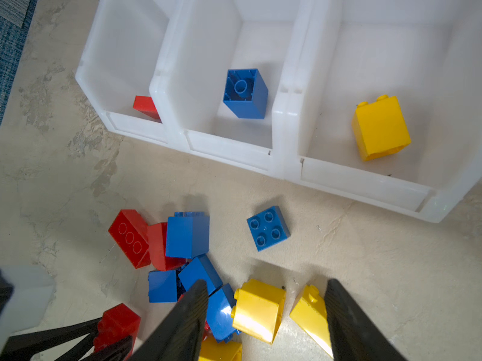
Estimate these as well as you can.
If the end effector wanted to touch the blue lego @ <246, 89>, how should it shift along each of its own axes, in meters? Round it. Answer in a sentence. The TCP reaches the blue lego @ <246, 89> after a tool-frame translation of 0.02 m to the left, 0.07 m up and 0.15 m forward.
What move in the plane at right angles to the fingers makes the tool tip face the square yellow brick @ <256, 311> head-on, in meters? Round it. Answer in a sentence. The in-plane displacement between the gripper axis and the square yellow brick @ <256, 311> amounts to 0.01 m to the left and 0.09 m down.
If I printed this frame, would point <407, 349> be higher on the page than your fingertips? No.
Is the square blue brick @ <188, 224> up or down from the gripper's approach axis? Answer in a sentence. To aim directly at the square blue brick @ <188, 224>, the end effector must shift, in its own frame, down.
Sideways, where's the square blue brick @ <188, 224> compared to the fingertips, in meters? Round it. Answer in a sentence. Centering the tool tip on the square blue brick @ <188, 224> calls for a sideways translation of 0.08 m to the left.
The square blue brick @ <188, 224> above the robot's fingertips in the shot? Yes.
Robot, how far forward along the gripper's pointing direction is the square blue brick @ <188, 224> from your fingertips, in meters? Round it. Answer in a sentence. The square blue brick @ <188, 224> lies ahead of the gripper tips, along the gripper axis, by 0.11 m.
